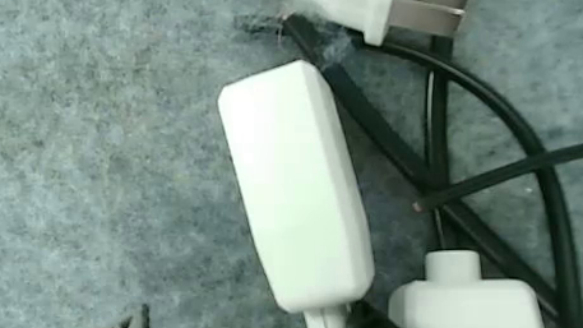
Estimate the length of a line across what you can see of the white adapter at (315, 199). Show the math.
Real size ≈ 2.4 cm
Endpoints: (248, 219), (358, 188)
Size in the image = sqrt((358 - 248)^2 + (219 - 188)^2) = 114 px
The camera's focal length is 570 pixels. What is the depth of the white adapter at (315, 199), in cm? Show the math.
Distance = focal length * real size / size in the image = 570 * 2.4 / 114 = 12.0 cm
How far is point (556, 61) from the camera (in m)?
0.141
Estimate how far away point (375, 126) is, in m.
0.139
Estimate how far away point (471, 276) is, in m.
0.128
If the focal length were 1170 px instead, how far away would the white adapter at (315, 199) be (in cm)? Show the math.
Distance = focal length * real size / size in the image = 1170 * 2.4 / 114 = 24.6 cm
